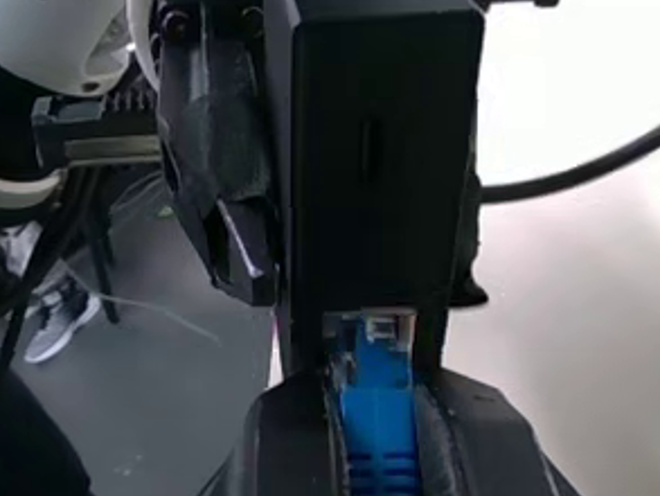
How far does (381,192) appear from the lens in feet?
0.287

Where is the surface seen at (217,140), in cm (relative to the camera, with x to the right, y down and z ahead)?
(-1.4, -1.3, 10.7)

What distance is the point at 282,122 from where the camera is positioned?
0.091 metres

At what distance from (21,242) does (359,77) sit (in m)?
0.266

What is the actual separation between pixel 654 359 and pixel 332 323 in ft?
0.628

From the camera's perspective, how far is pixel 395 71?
0.266ft

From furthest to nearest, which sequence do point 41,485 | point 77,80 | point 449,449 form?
point 41,485
point 77,80
point 449,449

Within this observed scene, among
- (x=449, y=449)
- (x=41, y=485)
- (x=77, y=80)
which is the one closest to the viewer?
(x=449, y=449)

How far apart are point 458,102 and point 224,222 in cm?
3.3

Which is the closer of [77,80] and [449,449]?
[449,449]

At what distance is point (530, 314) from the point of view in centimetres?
30.3

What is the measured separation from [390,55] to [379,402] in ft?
0.103

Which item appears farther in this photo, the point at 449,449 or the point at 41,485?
the point at 41,485

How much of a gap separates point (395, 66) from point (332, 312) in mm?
27

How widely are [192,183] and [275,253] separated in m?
0.016

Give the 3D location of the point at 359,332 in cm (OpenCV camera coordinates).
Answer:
(0.3, 0.9, 9.5)

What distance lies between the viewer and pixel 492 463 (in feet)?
0.236

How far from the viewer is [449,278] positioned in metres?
0.094

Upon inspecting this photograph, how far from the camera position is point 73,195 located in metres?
0.314

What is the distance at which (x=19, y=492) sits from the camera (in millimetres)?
931

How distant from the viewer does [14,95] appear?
0.261 metres

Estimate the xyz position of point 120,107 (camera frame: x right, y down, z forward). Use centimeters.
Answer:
(-3.8, -2.5, 16.1)
